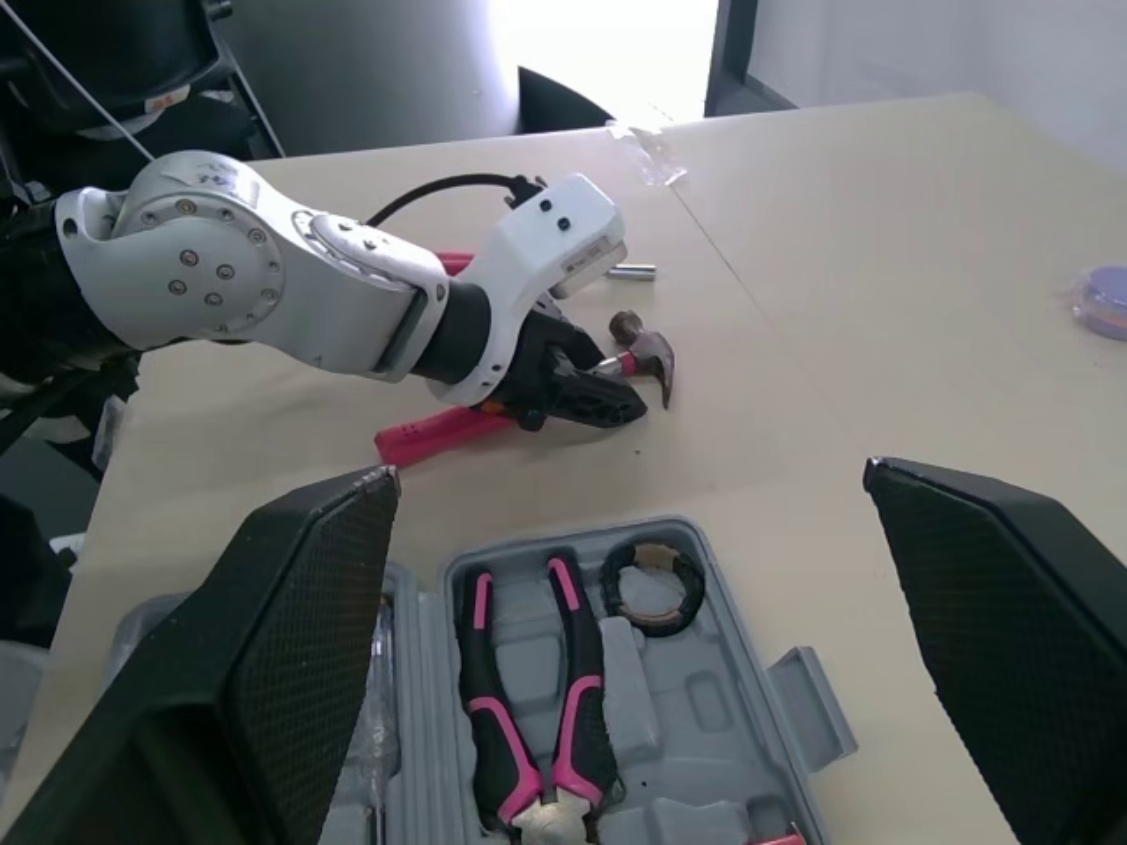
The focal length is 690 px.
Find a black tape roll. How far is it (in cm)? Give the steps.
Position in the image: (666, 624)
Edges: (604, 563), (698, 611)
Apparent size = sqrt((698 - 604)^2 + (611 - 563)^2) = 106 px
True size: about 4.4 cm
Distance from the camera = focal length * true size / apparent size = 690 * 4.4 / 106 = 28.6 cm
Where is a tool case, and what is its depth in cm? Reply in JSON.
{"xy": [722, 738], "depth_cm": 24.5}
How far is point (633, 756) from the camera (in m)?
0.241
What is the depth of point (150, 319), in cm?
24.5
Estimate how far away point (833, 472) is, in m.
0.347
